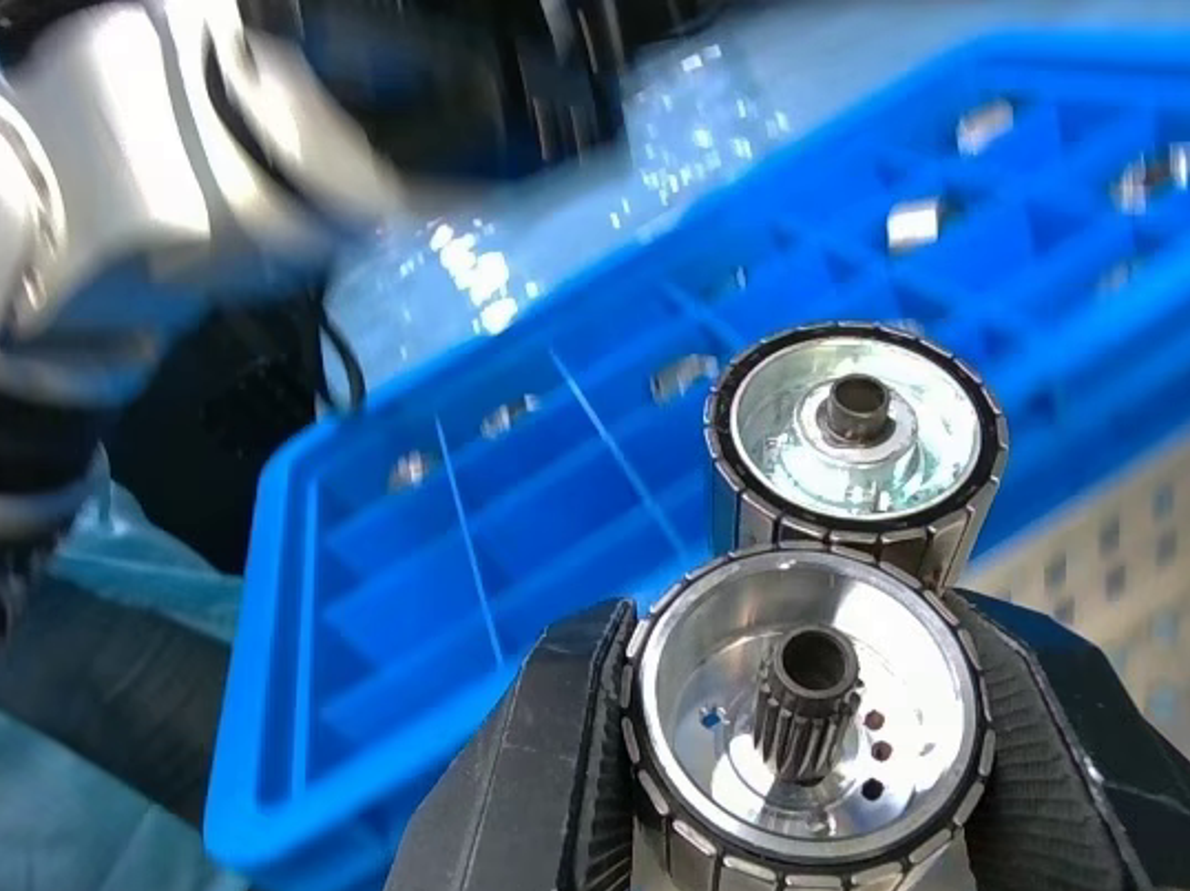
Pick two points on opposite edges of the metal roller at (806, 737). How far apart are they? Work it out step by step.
Physical size ≈ 3.3 cm
Opposite edges: (634, 768), (985, 706)
Apparent size = √((985 - 634)² + (768 - 706)²) = 356 px
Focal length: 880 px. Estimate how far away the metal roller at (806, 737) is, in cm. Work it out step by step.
Distance from the camera = focal length × physical size / apparent size = 880 × 3.3 / 356 = 8.2 cm
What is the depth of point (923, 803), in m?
0.077
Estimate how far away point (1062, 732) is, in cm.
7.0
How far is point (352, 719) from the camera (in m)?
0.247
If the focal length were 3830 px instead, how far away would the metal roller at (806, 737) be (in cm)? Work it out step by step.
Distance from the camera = focal length × physical size / apparent size = 3830 × 3.3 / 356 = 35.5 cm
